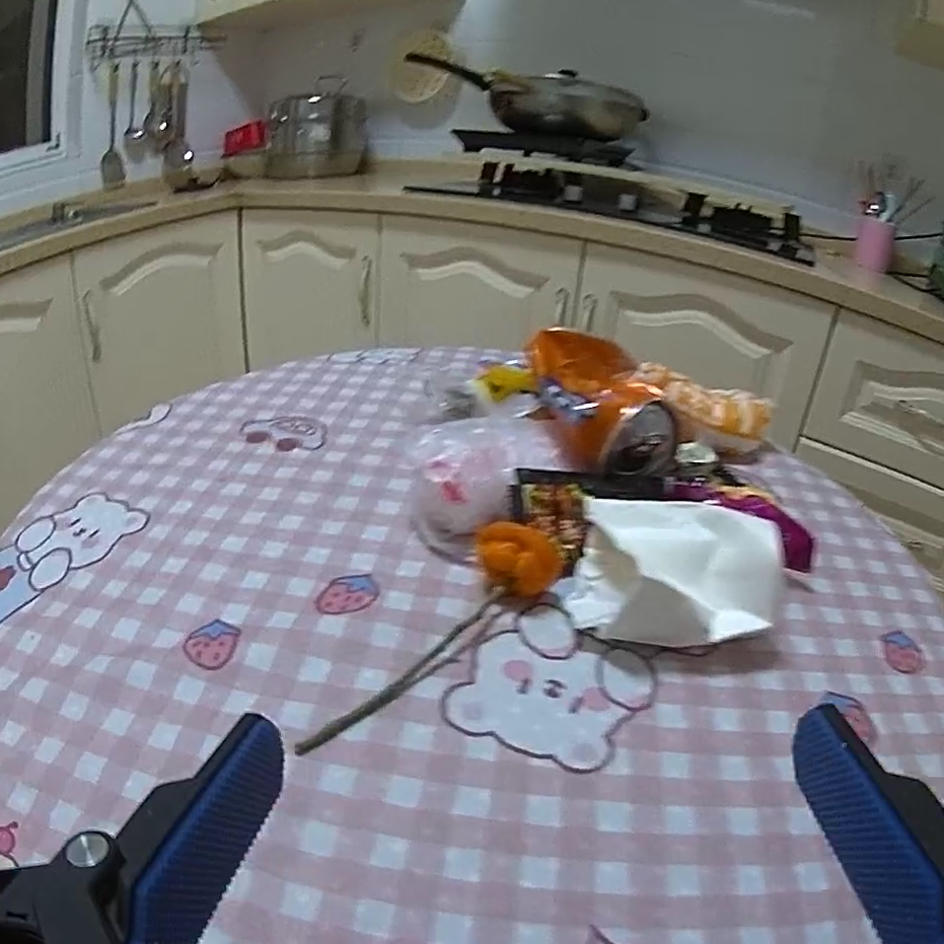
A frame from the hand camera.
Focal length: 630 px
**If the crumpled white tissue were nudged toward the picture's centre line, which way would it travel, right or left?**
left

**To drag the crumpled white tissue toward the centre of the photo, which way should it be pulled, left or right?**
left

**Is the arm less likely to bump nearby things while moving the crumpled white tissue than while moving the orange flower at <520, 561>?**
no

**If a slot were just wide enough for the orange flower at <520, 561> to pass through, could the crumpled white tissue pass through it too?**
no

